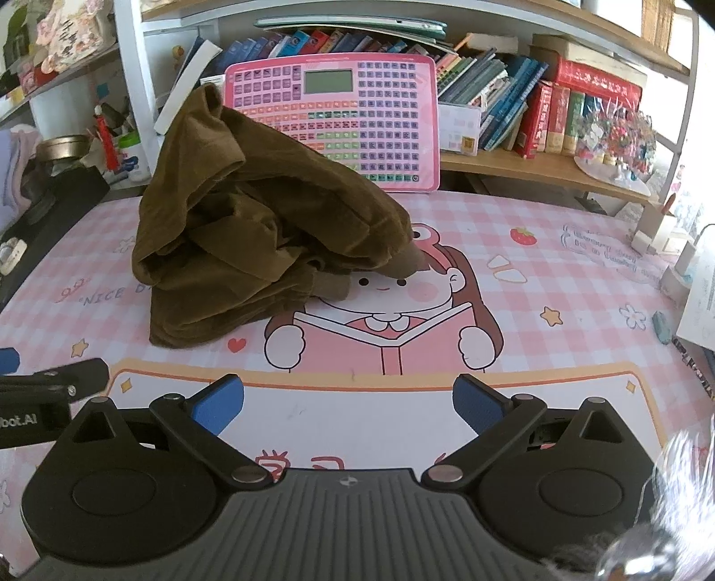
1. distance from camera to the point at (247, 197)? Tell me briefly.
Roughly 261 millimeters from the viewpoint.
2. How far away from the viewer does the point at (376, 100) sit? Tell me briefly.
Maybe 423 millimeters.
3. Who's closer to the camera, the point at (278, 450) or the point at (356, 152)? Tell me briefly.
Closer: the point at (278, 450)
